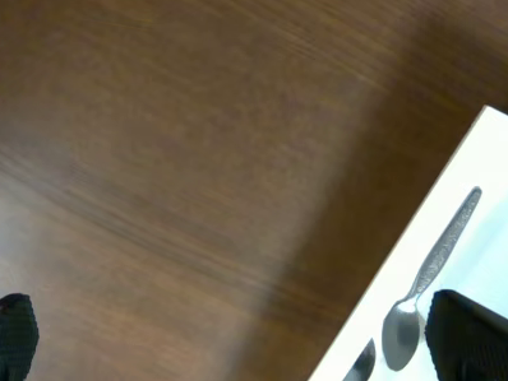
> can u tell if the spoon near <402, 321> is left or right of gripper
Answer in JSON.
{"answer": "right"}
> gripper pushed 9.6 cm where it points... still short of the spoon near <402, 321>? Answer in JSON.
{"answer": true}
